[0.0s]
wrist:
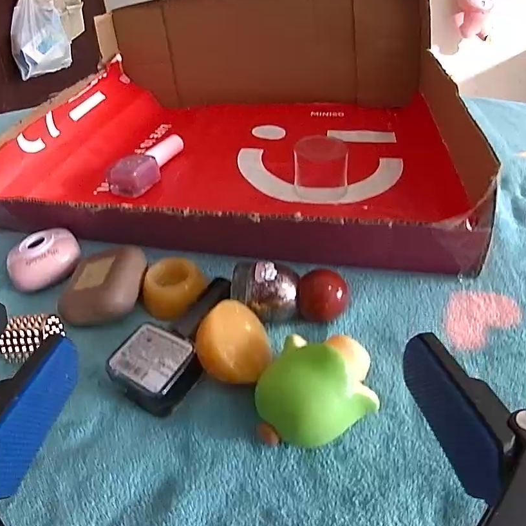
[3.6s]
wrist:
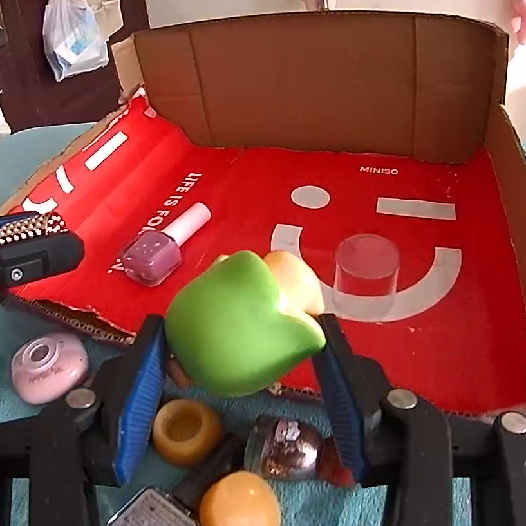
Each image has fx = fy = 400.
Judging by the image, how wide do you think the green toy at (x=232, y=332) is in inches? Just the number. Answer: 1.8
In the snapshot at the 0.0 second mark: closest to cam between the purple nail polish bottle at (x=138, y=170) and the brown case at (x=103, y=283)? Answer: brown case
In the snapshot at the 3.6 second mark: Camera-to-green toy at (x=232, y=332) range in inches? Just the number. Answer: 3.9
